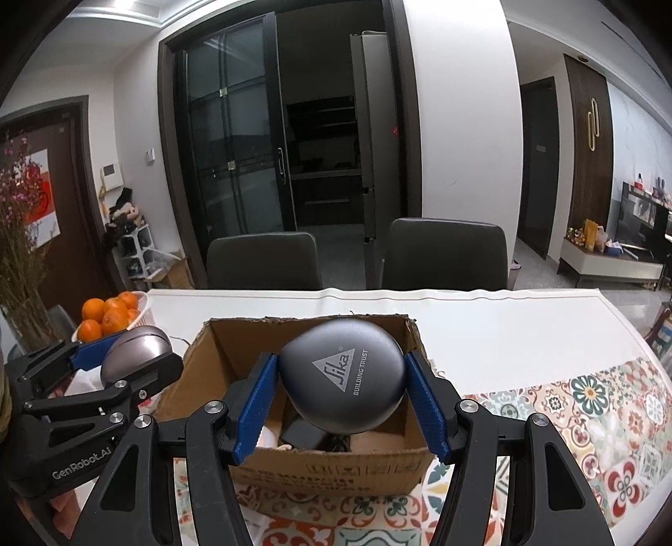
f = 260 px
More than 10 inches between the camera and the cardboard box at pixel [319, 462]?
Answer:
no
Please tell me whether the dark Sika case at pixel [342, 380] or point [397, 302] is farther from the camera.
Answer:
point [397, 302]
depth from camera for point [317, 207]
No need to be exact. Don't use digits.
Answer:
one hundred twenty-seven inches
